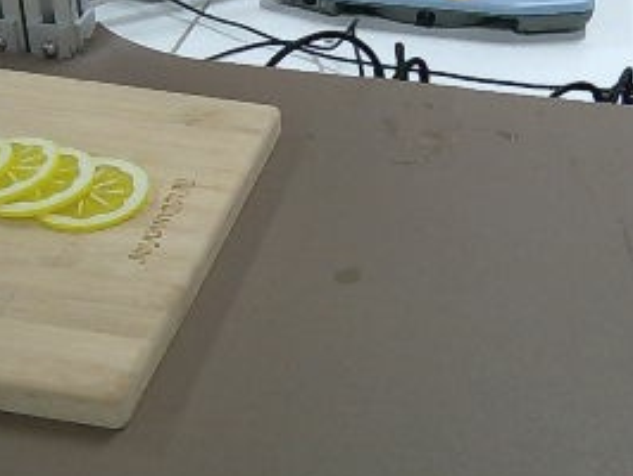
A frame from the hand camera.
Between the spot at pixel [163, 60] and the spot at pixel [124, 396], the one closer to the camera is the spot at pixel [124, 396].
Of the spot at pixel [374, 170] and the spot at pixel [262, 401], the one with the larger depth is the spot at pixel [374, 170].
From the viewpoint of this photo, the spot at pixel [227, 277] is 53 centimetres away.
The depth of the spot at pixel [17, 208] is 53 centimetres.
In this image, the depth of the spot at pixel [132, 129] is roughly 60 centimetres.
